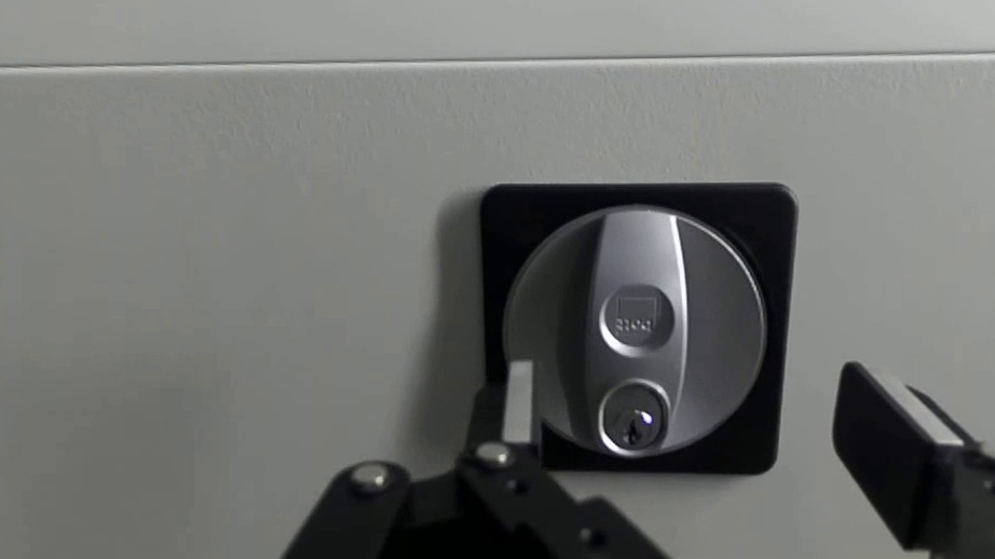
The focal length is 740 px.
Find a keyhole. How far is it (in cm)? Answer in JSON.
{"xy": [636, 432], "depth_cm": 22.0}
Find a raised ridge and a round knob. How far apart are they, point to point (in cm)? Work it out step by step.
Raised ridge: at (638, 246), depth ≈ 21.5 cm
Round knob: at (638, 325), depth ≈ 21.6 cm
Gap across the image ≈ 2.3 cm
Depth gap = 21.6 - 21.5 = 0.1 cm
Distance = sqrt(gap across the image^2 + depth gap^2) = sqrt(2.3^2 + 0.1^2) = 2.3 cm
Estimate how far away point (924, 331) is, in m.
0.228
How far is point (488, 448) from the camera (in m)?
0.122
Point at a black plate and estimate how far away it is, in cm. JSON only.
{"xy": [751, 444], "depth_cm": 23.3}
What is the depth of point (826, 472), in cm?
23.7
